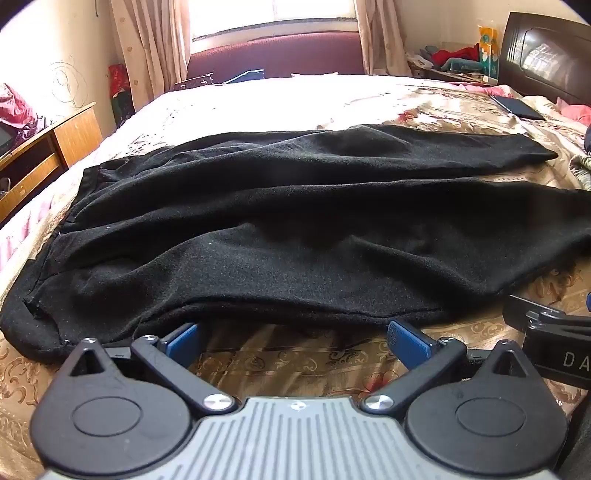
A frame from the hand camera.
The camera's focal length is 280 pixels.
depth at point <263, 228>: 23 centimetres.
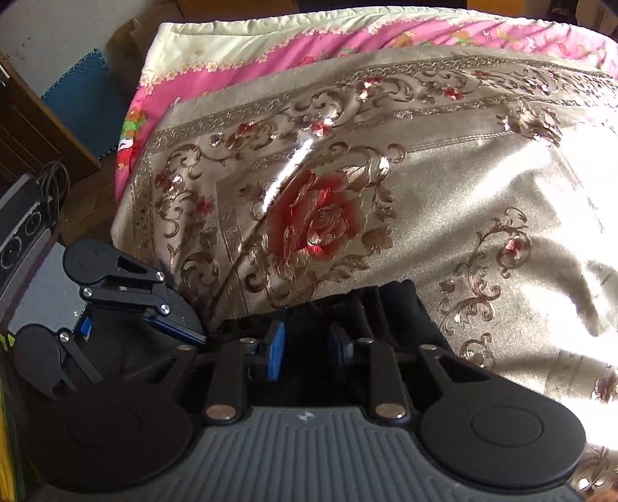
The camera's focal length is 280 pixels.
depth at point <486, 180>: 22 centimetres.
